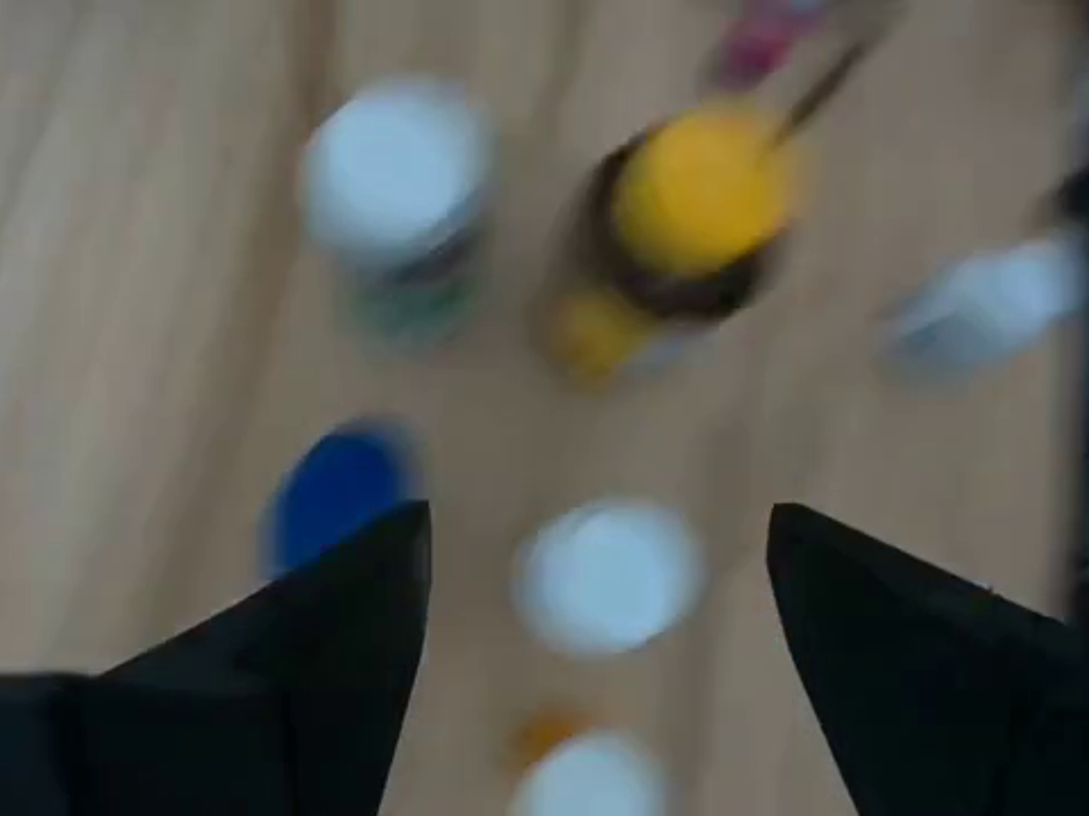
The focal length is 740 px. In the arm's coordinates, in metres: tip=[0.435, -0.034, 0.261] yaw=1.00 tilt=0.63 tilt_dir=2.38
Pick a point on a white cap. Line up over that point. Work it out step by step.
White cap: at (611, 567)
Going straight down, the gripper lands at: (499, 591)
Offset right in the image ≈ 0.028 m
Offset up in the image ≈ 0.004 m
Image right, in the arm's axes = (cos(yaw), sin(yaw)) = (cos(1.00), sin(1.00)) = (0.540, 0.841)
Image up, in the arm's axes = (-sin(yaw), cos(yaw)) = (-0.841, 0.540)
Move = offset right · image right + offset up · image up = 0.028 · (0.540, 0.841) + 0.004 · (-0.841, 0.540) = (0.012, 0.026) m
New position = tip + move = (0.435, -0.034) + (0.012, 0.026) = (0.447, -0.008) m
Length of the move = √(0.012² + 0.026²) = 0.029 m
Lined up already (within 0.02 m)? 0.029 ≥ 0.02, so no
